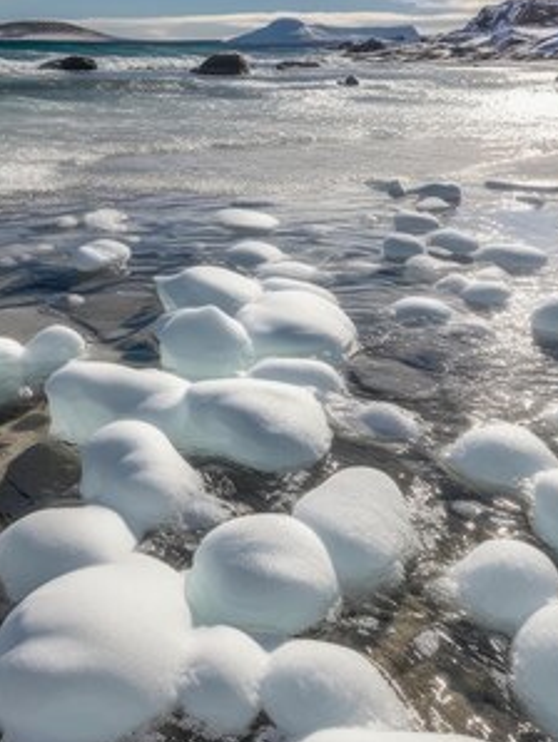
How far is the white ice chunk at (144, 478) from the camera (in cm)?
193.6
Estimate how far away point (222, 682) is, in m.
1.35
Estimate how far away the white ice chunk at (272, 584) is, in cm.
153.4
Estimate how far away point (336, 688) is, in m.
1.31
